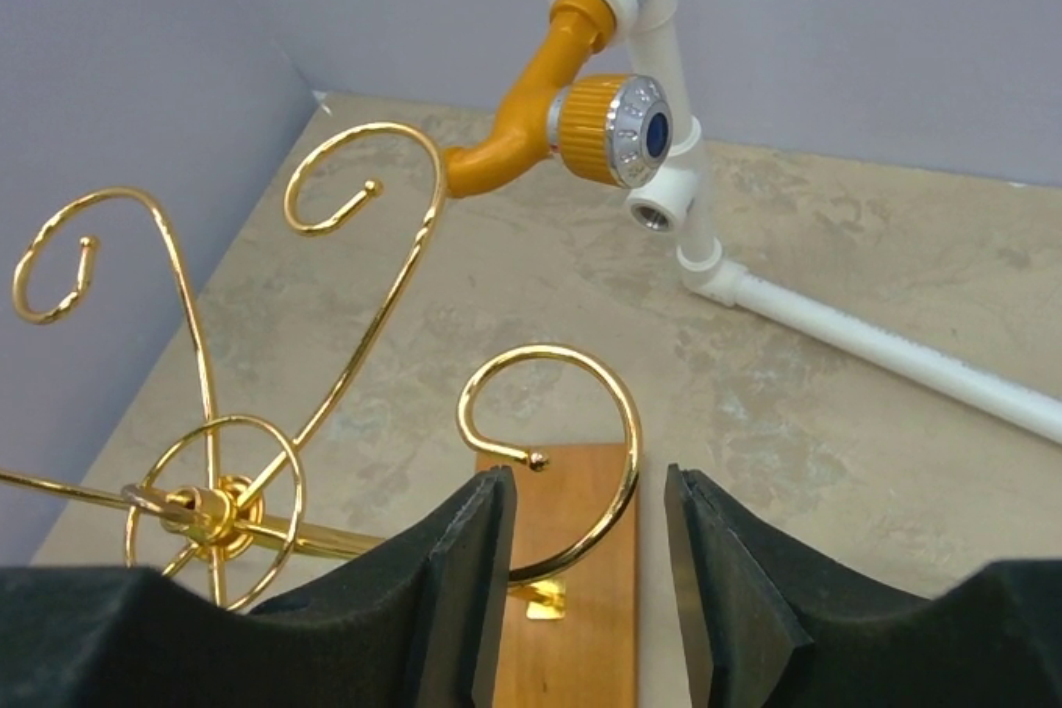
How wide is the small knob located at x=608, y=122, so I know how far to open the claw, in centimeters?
4 cm.

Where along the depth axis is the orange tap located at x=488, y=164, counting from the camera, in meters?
0.26 m.

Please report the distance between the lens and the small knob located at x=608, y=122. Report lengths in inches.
9 in.

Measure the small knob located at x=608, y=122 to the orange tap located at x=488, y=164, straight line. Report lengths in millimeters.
55 mm.

